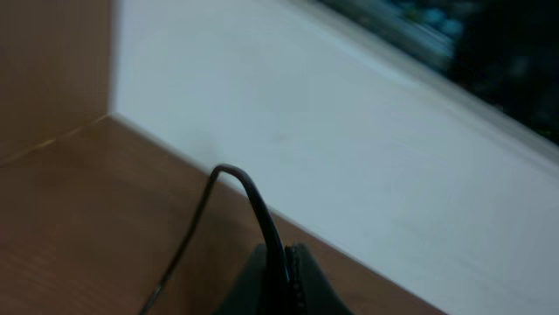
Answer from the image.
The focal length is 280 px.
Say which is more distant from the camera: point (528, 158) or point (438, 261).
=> Point (438, 261) is deeper.
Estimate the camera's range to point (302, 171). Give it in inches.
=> 22 inches from the camera.
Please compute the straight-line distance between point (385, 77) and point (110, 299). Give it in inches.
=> roughly 20 inches
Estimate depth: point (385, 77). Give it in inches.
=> About 17 inches.
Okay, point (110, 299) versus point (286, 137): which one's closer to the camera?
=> Point (110, 299), it seems.
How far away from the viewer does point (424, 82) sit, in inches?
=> I'd say 16 inches.
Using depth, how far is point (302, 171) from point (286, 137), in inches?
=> About 3 inches apart.
